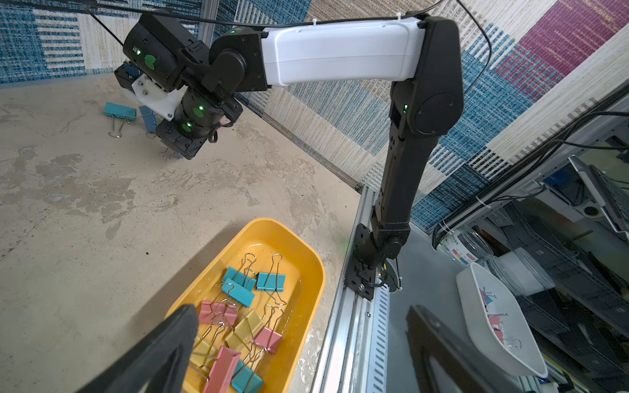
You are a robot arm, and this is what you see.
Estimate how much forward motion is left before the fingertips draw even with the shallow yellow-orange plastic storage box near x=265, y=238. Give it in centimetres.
28.1 cm
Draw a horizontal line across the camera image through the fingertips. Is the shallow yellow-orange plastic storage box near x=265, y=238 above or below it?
above
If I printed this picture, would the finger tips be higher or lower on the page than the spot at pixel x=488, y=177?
lower
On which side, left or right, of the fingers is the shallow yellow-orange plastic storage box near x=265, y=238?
left
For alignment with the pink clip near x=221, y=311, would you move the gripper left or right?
left
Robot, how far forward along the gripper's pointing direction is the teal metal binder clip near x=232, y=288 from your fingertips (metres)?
0.156 m
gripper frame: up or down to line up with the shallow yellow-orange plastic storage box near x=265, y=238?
down
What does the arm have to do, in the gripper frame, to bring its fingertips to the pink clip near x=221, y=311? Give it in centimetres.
left 11.9 cm, down 20.3 cm, forward 14.8 cm
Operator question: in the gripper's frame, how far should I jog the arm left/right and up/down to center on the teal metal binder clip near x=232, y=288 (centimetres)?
left 10.1 cm, down 16.8 cm
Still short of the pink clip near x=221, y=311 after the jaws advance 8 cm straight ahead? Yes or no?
yes
